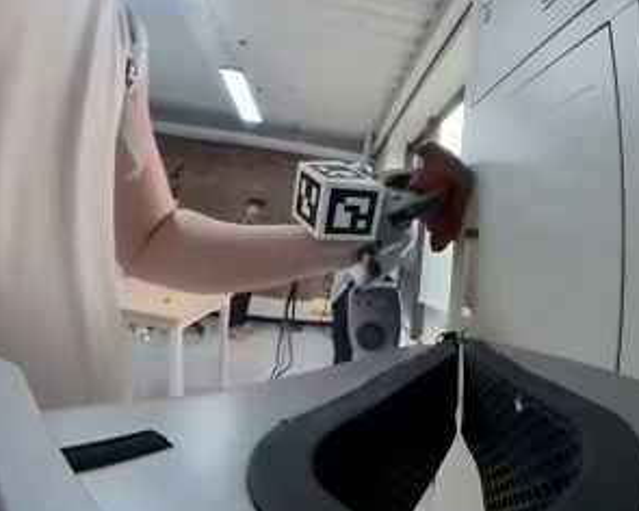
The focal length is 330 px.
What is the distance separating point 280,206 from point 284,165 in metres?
0.540

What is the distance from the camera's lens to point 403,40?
221.3 cm

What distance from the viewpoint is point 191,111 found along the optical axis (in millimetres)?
4247

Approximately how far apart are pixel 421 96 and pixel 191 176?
3.264m

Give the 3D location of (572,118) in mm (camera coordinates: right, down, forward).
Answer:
(187, -101, 181)

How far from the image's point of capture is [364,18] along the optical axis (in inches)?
81.66

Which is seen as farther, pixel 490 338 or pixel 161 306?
pixel 161 306

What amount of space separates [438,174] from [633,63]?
0.854 feet

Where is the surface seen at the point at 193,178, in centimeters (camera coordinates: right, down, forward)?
(-172.3, -96.4, 455.0)

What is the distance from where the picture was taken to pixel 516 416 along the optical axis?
2.86 inches

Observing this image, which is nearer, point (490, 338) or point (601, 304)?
point (601, 304)

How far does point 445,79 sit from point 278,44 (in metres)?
1.533

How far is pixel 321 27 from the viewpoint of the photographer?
7.560ft

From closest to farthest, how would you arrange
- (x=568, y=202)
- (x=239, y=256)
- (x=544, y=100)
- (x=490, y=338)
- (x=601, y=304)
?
(x=601, y=304) < (x=568, y=202) < (x=544, y=100) < (x=490, y=338) < (x=239, y=256)

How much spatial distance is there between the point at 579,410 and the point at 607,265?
153mm

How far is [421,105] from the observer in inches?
109.58

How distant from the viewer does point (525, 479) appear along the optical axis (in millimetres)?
67

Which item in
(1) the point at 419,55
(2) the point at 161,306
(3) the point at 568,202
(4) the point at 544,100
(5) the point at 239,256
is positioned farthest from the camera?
(1) the point at 419,55

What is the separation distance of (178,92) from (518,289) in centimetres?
470.5

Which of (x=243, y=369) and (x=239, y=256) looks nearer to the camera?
(x=239, y=256)

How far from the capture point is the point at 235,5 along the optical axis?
7.359 ft

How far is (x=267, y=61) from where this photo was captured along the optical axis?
9.743ft

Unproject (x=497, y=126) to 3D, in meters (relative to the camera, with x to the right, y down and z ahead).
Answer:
(0.193, -0.144, 0.309)
